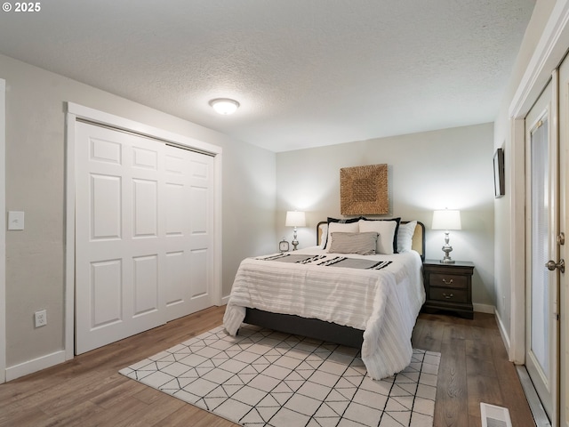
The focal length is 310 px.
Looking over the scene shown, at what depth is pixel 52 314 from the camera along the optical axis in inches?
99.5

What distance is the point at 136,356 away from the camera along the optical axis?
8.71 ft

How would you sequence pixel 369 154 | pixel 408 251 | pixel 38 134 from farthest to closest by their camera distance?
1. pixel 369 154
2. pixel 408 251
3. pixel 38 134

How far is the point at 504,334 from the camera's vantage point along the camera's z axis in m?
2.89

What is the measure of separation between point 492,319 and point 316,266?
2.35 m

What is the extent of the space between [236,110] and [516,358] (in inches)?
136

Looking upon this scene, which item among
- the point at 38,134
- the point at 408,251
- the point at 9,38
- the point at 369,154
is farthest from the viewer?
the point at 369,154

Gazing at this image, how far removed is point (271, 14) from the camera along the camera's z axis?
1830 millimetres

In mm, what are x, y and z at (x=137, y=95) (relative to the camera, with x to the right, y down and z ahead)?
(-1462, -1170, 3031)

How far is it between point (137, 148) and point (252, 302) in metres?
2.02

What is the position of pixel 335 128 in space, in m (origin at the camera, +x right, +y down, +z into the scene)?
(0.69, -1.14, 4.10)

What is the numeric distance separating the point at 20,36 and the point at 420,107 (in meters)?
3.50

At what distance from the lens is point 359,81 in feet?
8.87

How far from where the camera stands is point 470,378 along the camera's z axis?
2.21 meters

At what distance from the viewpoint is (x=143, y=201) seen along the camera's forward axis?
3312 millimetres

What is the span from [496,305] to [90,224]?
14.7 ft

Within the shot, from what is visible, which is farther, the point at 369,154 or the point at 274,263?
the point at 369,154

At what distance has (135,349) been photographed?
9.23 feet

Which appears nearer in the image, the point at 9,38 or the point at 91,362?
the point at 9,38

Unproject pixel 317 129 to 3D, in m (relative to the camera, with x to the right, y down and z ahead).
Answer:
(0.45, -1.14, 4.15)

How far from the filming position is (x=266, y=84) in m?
2.77

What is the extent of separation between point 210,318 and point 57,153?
2324 millimetres
